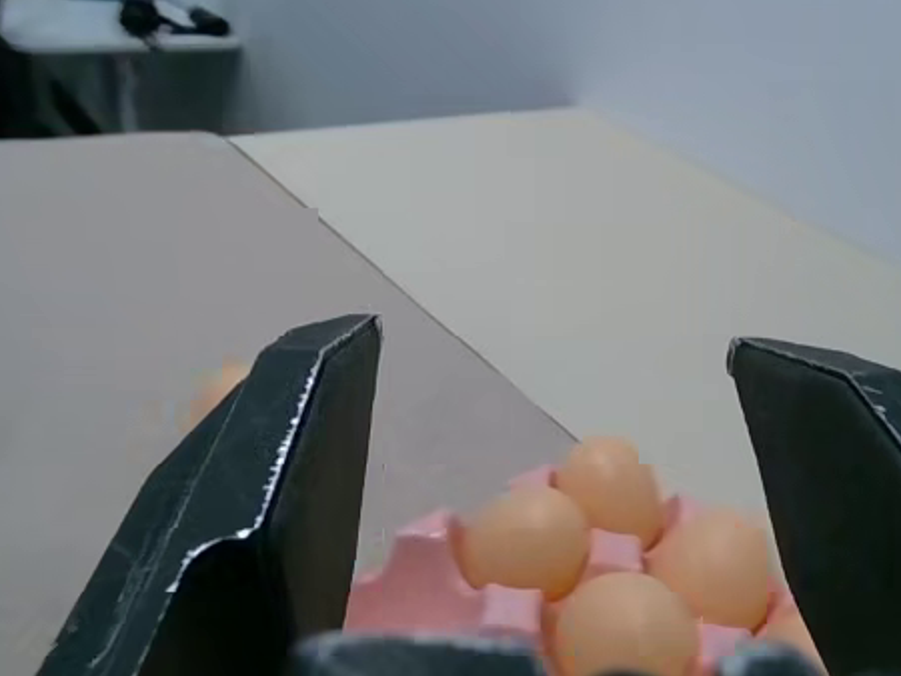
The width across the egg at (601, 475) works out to 4 cm.
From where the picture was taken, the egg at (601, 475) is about 27 cm away.
